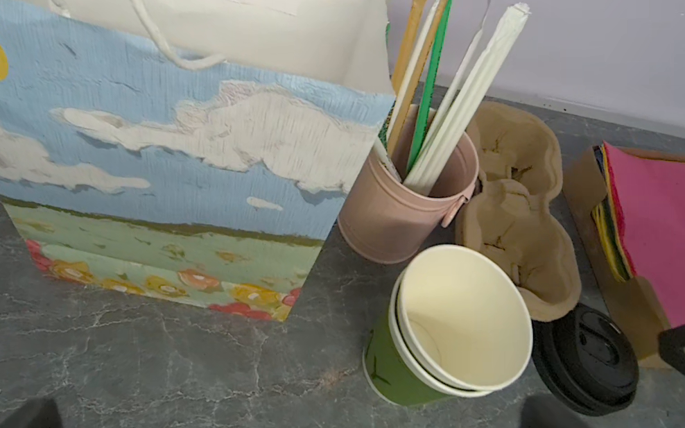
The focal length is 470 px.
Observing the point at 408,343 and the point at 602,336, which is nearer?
the point at 408,343

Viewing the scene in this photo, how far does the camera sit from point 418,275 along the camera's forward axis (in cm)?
35.1

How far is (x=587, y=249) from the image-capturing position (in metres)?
0.55

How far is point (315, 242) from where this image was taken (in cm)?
29.6

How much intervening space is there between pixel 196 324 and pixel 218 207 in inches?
6.47

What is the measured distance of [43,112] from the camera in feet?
0.67

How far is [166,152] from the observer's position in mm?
224

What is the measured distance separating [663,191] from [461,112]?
28.7 cm

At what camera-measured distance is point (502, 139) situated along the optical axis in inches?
21.39

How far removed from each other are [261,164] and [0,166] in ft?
0.51

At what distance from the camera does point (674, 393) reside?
50.1cm

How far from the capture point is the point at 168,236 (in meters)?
0.29

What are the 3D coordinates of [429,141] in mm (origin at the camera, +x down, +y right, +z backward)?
(-63, 74, -427)

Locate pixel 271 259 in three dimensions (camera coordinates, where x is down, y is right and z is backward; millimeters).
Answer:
(27, -50, -315)

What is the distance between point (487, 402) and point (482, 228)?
5.71 inches

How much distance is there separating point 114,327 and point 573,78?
642mm

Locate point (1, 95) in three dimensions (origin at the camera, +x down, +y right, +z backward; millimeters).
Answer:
(-52, -161, -197)

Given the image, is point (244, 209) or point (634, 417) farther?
point (634, 417)

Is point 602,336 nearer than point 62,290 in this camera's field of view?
No

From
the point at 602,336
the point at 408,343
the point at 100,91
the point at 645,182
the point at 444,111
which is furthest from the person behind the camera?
the point at 645,182

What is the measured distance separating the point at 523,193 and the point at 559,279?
7.8 cm

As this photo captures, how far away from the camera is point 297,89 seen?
19.0 cm

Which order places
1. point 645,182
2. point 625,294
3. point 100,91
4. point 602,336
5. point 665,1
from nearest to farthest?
point 100,91 → point 602,336 → point 625,294 → point 645,182 → point 665,1
